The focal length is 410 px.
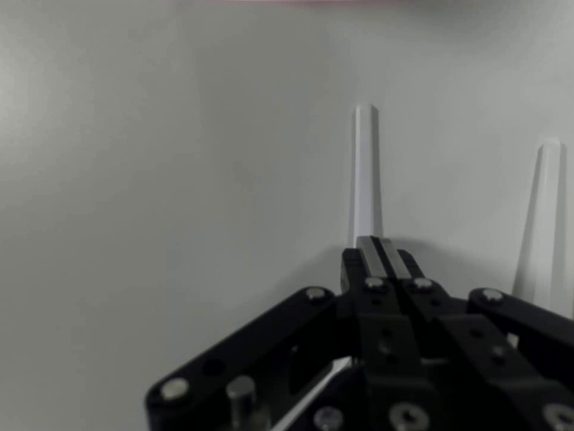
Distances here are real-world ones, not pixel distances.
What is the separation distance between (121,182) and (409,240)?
0.428 feet

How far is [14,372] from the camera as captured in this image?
20.6cm

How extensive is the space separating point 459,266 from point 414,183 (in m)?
0.040

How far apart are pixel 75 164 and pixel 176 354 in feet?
0.326

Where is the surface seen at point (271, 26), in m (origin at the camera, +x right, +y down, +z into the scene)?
(-0.006, -0.078, 0.170)

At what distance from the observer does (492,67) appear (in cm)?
16.1

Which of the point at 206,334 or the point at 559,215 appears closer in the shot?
the point at 559,215

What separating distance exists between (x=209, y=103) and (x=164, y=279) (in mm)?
82

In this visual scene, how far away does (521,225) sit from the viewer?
6.57 inches

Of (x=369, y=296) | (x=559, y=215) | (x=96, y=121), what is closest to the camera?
(x=369, y=296)

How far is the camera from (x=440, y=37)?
0.162 m

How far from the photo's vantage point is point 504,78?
161mm

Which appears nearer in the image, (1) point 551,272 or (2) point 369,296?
(2) point 369,296

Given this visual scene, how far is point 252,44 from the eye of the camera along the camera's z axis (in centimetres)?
17.1

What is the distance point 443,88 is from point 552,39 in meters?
0.044

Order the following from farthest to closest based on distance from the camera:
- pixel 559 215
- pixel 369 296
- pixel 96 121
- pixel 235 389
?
pixel 96 121, pixel 559 215, pixel 369 296, pixel 235 389

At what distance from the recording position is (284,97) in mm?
173

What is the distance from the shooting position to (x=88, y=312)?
0.197 meters

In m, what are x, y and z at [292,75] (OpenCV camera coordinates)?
(0.002, -0.058, 0.171)

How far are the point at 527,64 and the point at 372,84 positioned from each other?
0.198ft

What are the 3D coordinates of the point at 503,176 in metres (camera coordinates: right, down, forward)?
(0.089, -0.016, 0.166)

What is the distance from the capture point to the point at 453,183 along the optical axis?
16.8 cm

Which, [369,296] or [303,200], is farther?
[303,200]
